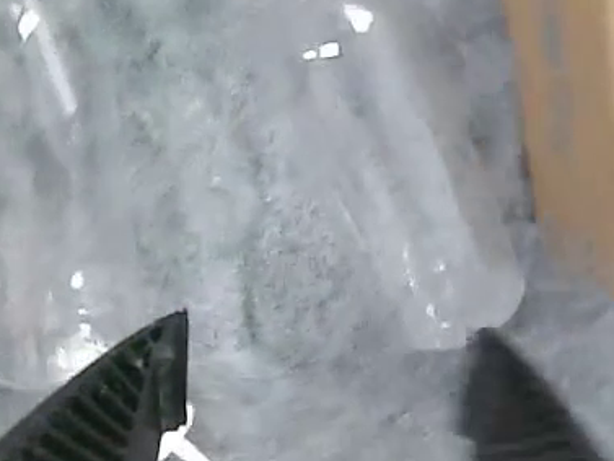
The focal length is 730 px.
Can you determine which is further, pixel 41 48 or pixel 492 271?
pixel 492 271

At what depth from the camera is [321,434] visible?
0.240 metres

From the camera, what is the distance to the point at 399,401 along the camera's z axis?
242 mm

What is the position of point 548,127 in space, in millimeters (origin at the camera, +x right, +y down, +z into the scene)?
(66, -28, 206)

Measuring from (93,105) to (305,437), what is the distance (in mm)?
124

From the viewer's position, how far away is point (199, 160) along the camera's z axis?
0.674 feet

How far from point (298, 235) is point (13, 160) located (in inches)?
3.26

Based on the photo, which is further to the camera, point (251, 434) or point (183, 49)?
point (251, 434)

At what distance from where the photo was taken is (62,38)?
19.0cm

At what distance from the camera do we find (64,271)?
20.8 centimetres

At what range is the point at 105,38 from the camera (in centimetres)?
19.2

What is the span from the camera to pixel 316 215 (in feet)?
0.711

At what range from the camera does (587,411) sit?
259 millimetres

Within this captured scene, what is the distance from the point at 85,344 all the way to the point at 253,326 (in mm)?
50

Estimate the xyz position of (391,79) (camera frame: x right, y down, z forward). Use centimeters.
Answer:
(2.4, -4.3, 20.9)

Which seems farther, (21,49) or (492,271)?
(492,271)

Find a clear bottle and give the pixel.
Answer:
(380,144)

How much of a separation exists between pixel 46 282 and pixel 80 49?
6.7cm
